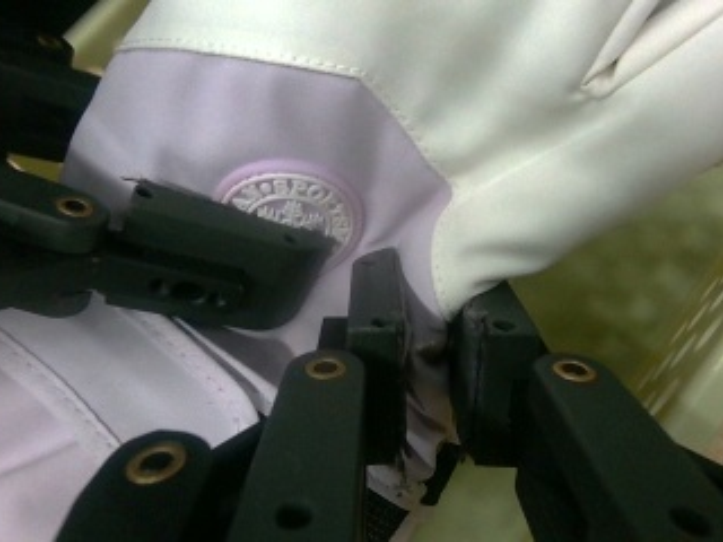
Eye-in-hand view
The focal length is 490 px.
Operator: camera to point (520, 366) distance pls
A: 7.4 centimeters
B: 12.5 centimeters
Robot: A
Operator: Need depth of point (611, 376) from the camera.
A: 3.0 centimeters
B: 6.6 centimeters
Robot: B
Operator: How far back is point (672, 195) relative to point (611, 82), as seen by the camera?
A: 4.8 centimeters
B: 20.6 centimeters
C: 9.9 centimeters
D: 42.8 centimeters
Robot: C
